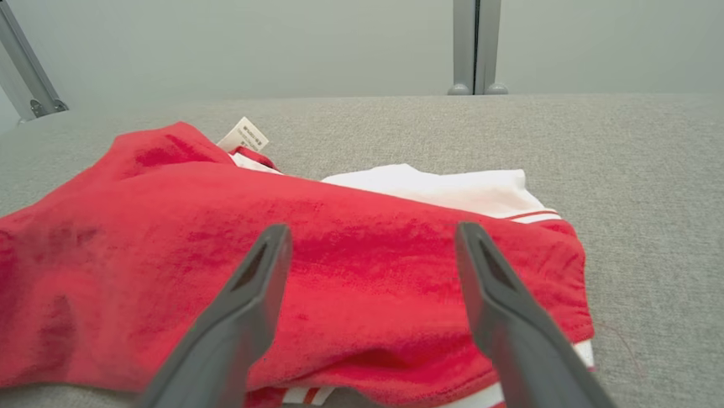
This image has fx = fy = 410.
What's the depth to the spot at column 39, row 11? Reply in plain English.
The spot at column 39, row 11 has a depth from the camera of 860 millimetres.
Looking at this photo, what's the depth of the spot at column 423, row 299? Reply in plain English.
The spot at column 423, row 299 is at a depth of 168 millimetres.
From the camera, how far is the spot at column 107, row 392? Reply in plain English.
The spot at column 107, row 392 lies at roughly 194 millimetres from the camera.
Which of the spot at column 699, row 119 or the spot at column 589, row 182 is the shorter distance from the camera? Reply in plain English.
Between the spot at column 699, row 119 and the spot at column 589, row 182, the one that comes first in depth is the spot at column 589, row 182.
